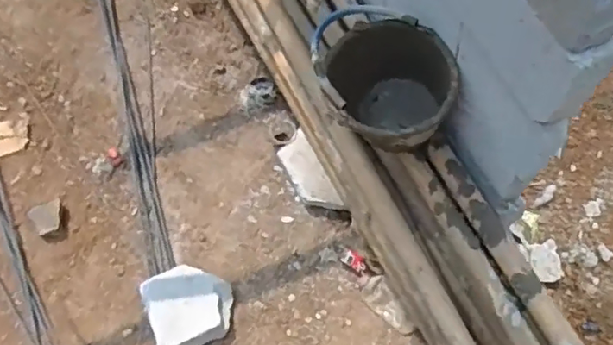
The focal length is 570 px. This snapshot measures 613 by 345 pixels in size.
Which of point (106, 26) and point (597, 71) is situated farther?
point (106, 26)

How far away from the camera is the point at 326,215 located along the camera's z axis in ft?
5.000

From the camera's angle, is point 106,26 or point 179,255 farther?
point 106,26

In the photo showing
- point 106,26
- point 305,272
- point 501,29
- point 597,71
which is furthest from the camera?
point 106,26

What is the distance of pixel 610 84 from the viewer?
1.528 metres

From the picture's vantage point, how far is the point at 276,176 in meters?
1.560

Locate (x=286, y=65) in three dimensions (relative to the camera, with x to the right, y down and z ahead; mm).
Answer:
(-50, -283, 1525)

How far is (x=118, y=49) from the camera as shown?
176.4cm

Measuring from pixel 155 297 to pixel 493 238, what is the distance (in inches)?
30.79

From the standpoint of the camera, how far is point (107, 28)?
70.65 inches

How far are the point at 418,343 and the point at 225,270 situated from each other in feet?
1.704

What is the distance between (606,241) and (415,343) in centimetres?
56.5

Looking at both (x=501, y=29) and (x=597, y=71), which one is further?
(x=501, y=29)

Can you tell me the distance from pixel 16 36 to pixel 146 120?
0.523 meters

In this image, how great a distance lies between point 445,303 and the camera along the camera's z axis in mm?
1197

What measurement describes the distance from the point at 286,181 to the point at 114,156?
0.490 meters

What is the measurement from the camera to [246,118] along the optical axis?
64.59 inches

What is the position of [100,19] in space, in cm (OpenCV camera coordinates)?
(-62.1, -46.6, 179.6)

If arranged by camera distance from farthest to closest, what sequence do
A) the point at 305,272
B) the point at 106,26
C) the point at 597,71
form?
the point at 106,26 > the point at 305,272 > the point at 597,71

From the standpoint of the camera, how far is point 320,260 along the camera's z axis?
147.9 centimetres

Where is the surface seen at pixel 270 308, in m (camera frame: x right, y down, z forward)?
(-0.087, 0.343, 1.442)

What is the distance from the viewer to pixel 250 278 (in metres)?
1.471

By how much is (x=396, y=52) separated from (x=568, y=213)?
25.00 inches
